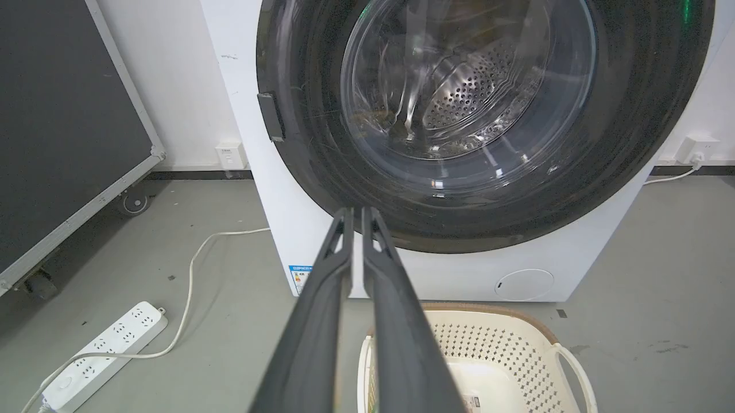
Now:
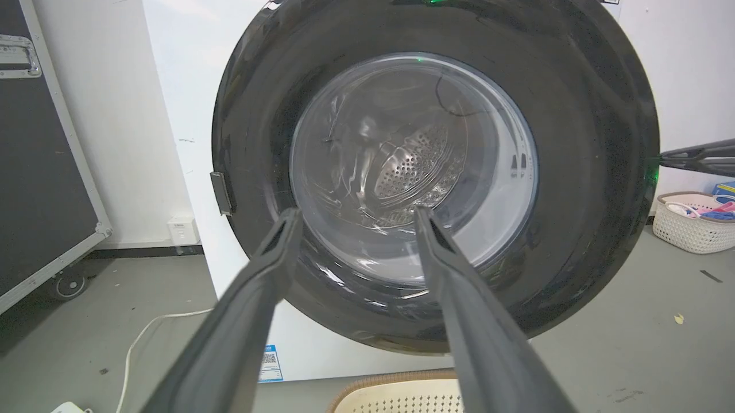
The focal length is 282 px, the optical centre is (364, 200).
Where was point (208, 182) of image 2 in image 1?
[256, 104]
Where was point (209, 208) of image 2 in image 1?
[257, 132]
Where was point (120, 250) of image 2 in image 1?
[175, 173]
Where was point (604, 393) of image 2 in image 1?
[644, 344]
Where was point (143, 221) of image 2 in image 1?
[192, 145]
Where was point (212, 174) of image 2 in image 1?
[260, 96]
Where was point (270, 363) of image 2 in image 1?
hidden
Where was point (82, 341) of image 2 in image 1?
[151, 252]
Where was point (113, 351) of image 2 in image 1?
[178, 261]
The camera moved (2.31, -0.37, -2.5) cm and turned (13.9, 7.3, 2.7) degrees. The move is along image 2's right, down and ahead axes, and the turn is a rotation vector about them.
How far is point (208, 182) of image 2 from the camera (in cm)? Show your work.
In image 1: (256, 104)
Lens distortion: small
With the camera's turn undone = (256, 104) rotated by (-13.9, -7.3, -2.7) degrees = (216, 179)
Parallax in x = 216 - 208 = 8 px, too small to triangulate
Estimated depth ≈ 39.3 cm
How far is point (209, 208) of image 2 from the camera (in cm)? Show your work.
In image 1: (257, 132)
Lens distortion: small
With the camera's turn undone = (257, 132) rotated by (-13.9, -7.3, -2.7) degrees = (215, 206)
Parallax in x = 215 - 209 = 6 px, too small to triangulate
Estimated depth ≈ 41.0 cm
